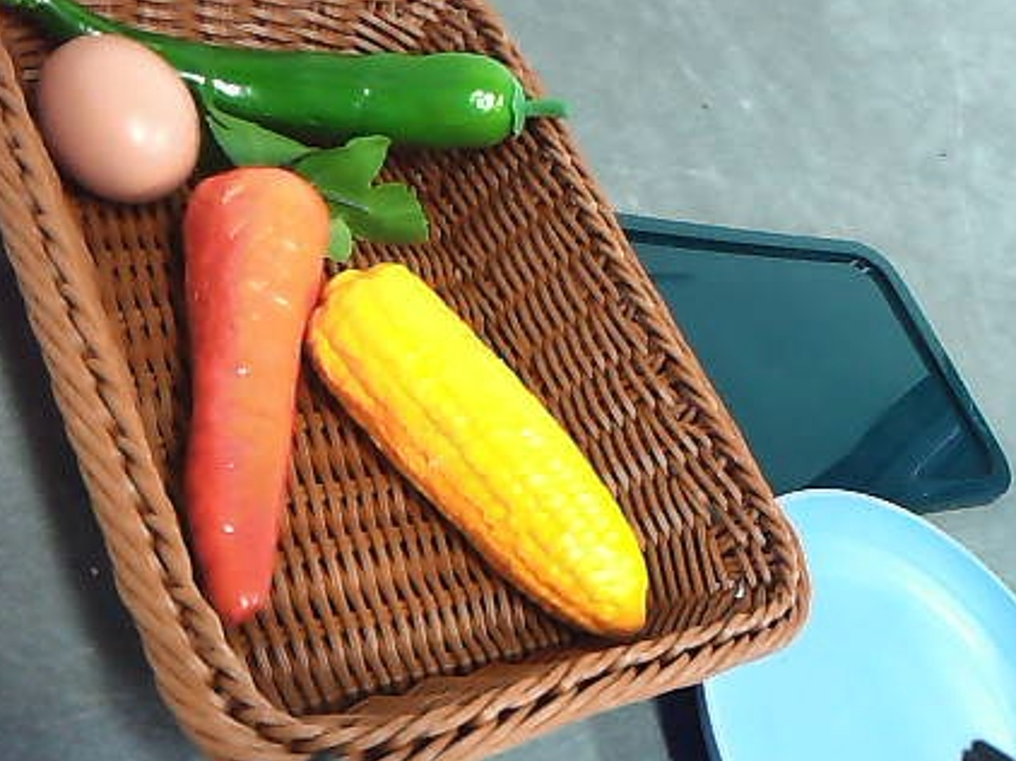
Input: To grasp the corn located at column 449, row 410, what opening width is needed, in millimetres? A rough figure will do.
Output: 43
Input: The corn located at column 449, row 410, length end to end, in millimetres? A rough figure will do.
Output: 137
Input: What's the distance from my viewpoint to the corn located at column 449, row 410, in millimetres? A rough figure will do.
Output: 317
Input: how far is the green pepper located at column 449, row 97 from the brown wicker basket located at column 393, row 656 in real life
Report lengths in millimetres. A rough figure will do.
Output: 196
